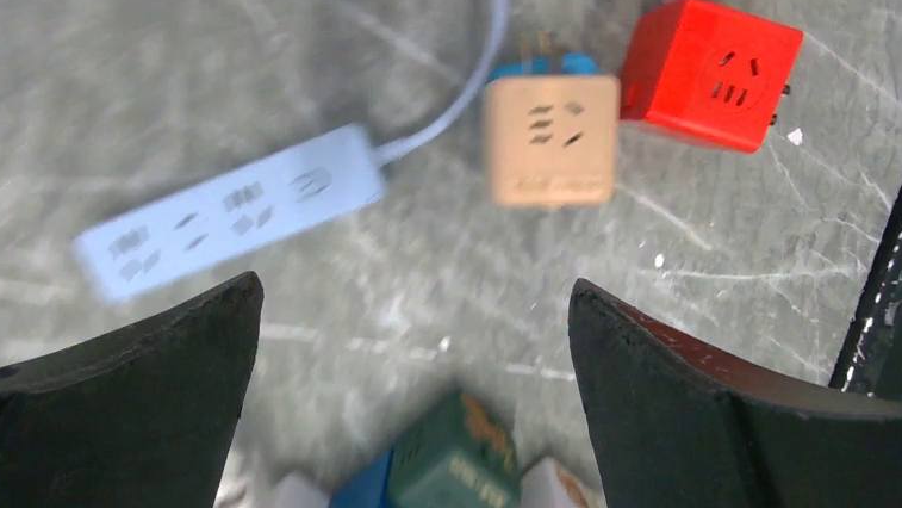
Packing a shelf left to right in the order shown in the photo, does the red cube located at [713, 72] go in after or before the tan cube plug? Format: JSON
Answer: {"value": "after"}
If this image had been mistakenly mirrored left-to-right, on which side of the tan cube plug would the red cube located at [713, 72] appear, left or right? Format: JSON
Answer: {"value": "left"}
